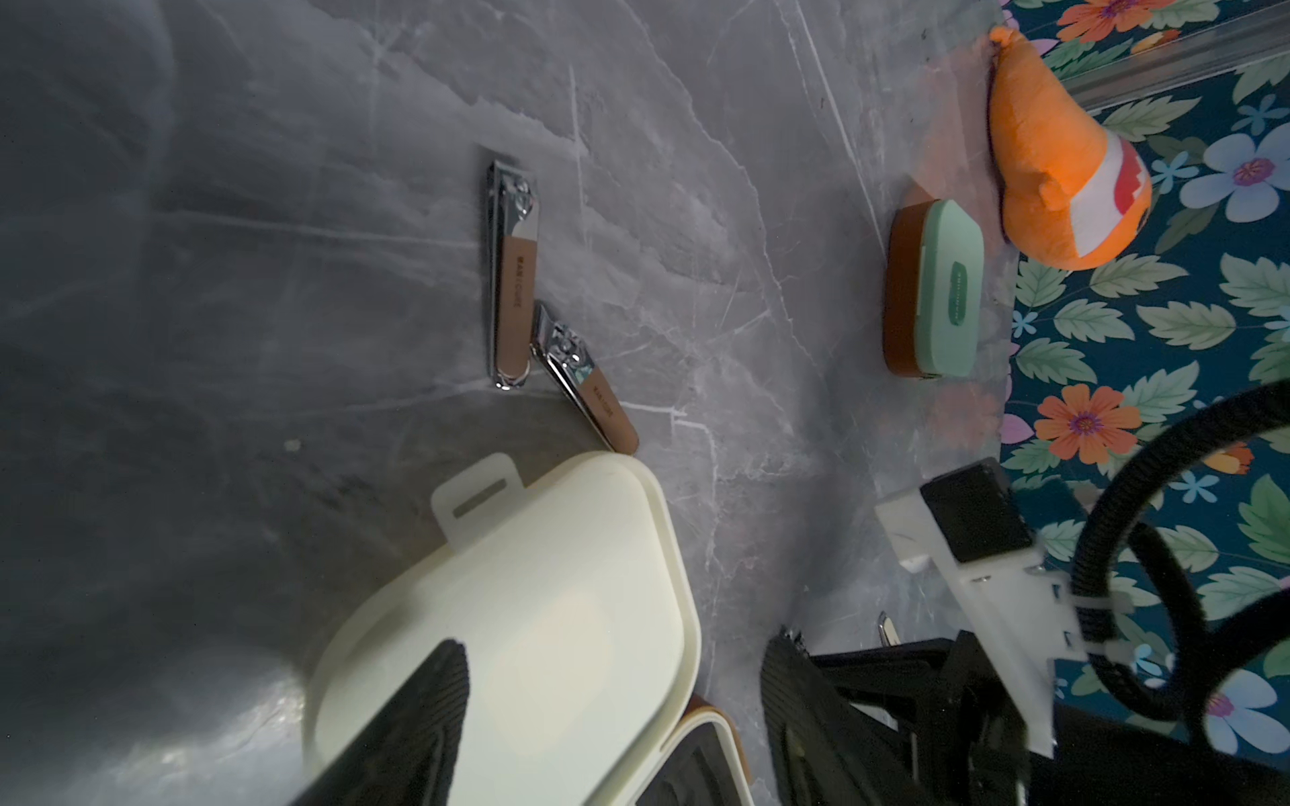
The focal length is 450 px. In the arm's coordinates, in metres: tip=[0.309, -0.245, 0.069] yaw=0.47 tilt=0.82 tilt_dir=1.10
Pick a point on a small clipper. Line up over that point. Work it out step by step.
Small clipper: at (557, 345)
Spot straight below the gripper: (508, 582)
Error right in the picture ≈ 0.012 m
Error up in the picture ≈ 0.067 m
Picture right, in the arm's axes = (cos(yaw), sin(yaw)) = (cos(0.47), sin(0.47)) = (0.892, 0.453)
Picture up, in the arm's axes = (-sin(yaw), cos(yaw)) = (-0.453, 0.892)
Move = error right × picture right + error up × picture up = 0.012 × (0.892, 0.453) + 0.067 × (-0.453, 0.892) = (-0.020, 0.065) m
New position = tip + move = (0.309, -0.245) + (-0.020, 0.065) = (0.289, -0.180) m
Distance to move = √((-0.020)² + 0.065²) = 0.068 m
Lined up before the move (within 0.02 m)? 0.068 ≥ 0.02, so no
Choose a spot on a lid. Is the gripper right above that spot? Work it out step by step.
Lid: at (951, 264)
Spot straight below the gripper: (508, 582)
Error right in the picture ≈ 0.312 m
Error up in the picture ≈ 0.134 m
Picture right, in the arm's axes = (cos(yaw), sin(yaw)) = (cos(0.47), sin(0.47)) = (0.892, 0.453)
Picture up, in the arm's axes = (-sin(yaw), cos(yaw)) = (-0.453, 0.892)
Move = error right × picture right + error up × picture up = 0.312 × (0.892, 0.453) + 0.134 × (-0.453, 0.892) = (0.218, 0.261) m
New position = tip + move = (0.309, -0.245) + (0.218, 0.261) = (0.527, 0.016) m
Distance to move = √(0.218² + 0.261²) = 0.340 m
Lined up (within 0.02 m)? 0.340 ≥ 0.02, so no
